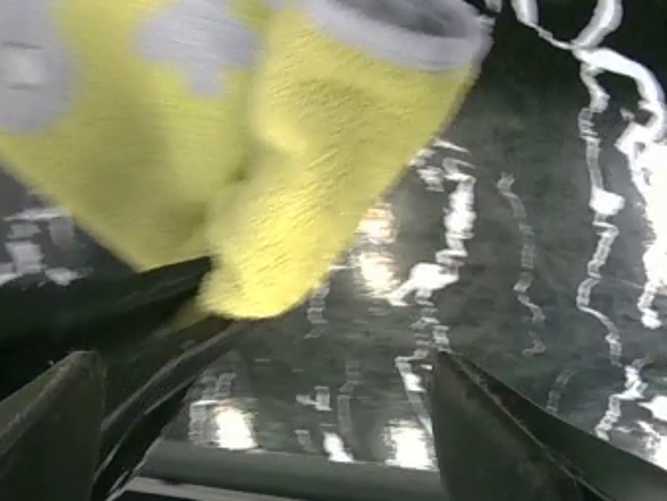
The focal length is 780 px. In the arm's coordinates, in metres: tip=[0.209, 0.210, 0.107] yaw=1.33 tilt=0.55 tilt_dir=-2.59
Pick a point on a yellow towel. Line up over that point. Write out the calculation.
Yellow towel: pixel (316, 166)
Going straight down, the gripper lands at: (403, 189)
Offset right in the picture ≈ -0.011 m
Offset up in the picture ≈ 0.021 m
Picture right, in the arm's axes = (cos(yaw), sin(yaw)) = (cos(1.33), sin(1.33)) = (0.238, 0.971)
Picture up, in the arm's axes = (-sin(yaw), cos(yaw)) = (-0.971, 0.238)
Move = offset right × picture right + offset up × picture up = -0.011 × (0.238, 0.971) + 0.021 × (-0.971, 0.238) = (-0.023, -0.006) m
Goal = tip + move = (0.209, 0.210) + (-0.023, -0.006) = (0.186, 0.204) m
Distance to move = √((-0.023)² + (-0.006)²) = 0.024 m
Lined up before the move (within 0.02 m)? 0.024 ≥ 0.02, so no
